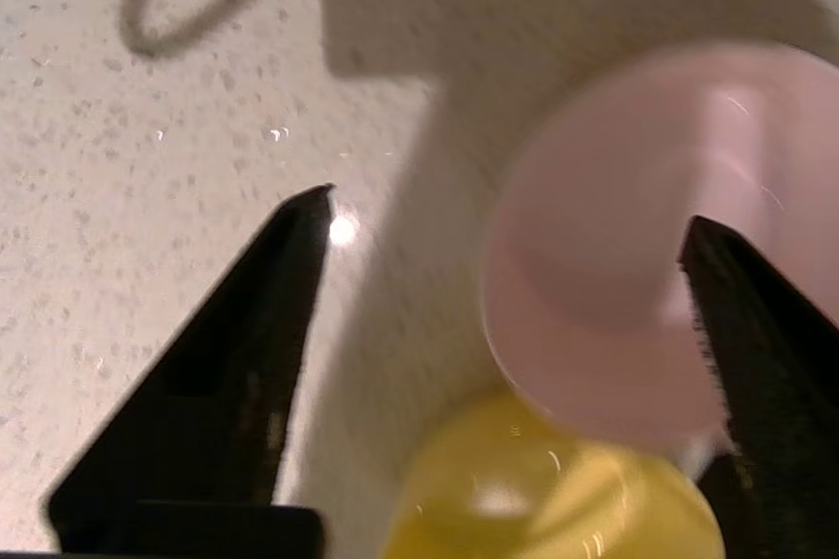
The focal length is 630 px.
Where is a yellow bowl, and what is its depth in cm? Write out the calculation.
Position in the image: (545, 501)
Opposite edges: (407, 476), (695, 485)
Size in pixels = sqrt((695 - 407)**2 + (485 - 476)**2) = 288 px
Physical size ~ 11.6 cm
Depth = focal length * physical size / size in pixels = 630 * 11.6 / 288 = 25.4 cm
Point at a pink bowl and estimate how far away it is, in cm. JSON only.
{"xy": [699, 180], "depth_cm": 21.6}
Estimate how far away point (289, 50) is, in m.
0.19
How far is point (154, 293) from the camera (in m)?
0.22
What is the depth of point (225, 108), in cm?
19.3
